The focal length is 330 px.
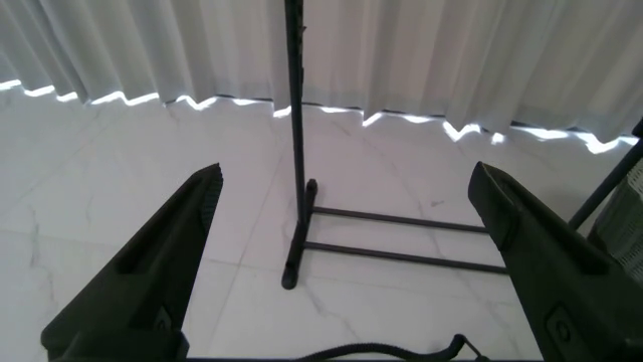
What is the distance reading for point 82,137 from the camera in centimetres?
133.9

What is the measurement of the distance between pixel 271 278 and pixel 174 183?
52.1 cm

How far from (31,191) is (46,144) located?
0.286 meters

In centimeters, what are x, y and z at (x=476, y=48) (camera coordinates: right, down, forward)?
(59.1, -49.8, 121.5)

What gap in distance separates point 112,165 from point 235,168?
46.5 centimetres

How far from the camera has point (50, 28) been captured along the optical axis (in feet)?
4.456

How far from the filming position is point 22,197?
108.7 cm

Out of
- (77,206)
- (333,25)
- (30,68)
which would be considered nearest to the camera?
(77,206)

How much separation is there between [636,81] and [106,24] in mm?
2080

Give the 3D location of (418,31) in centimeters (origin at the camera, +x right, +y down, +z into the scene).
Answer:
(38.0, -57.3, 124.1)

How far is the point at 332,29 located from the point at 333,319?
1.048 m

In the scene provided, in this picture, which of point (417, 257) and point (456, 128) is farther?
point (456, 128)

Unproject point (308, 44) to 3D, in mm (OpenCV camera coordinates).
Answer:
(-39, -549, 1307)

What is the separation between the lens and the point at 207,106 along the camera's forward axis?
1539 mm

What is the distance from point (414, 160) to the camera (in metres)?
1.289

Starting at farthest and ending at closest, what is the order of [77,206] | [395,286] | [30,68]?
[30,68]
[77,206]
[395,286]

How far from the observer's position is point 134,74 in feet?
4.878

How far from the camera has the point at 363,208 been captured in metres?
1.099

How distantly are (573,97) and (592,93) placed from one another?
0.213 feet

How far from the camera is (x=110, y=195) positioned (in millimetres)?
1109

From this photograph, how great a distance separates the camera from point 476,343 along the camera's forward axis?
0.785m

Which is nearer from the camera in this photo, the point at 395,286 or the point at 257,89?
the point at 395,286

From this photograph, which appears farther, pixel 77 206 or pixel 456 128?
pixel 456 128
